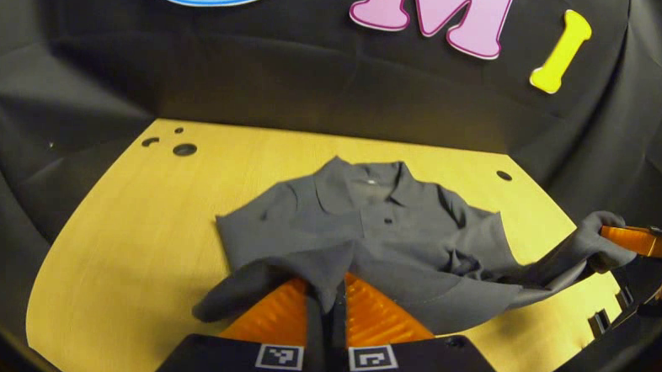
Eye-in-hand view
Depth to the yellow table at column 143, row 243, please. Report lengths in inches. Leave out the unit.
12.5
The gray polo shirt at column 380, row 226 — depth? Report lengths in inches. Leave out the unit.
17.2
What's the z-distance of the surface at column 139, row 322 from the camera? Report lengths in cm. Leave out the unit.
22.1
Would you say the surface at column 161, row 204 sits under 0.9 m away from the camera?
yes
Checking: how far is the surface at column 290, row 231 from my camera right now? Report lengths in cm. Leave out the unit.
38.5
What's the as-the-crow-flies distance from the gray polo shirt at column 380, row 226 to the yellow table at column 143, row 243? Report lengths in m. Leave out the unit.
0.372
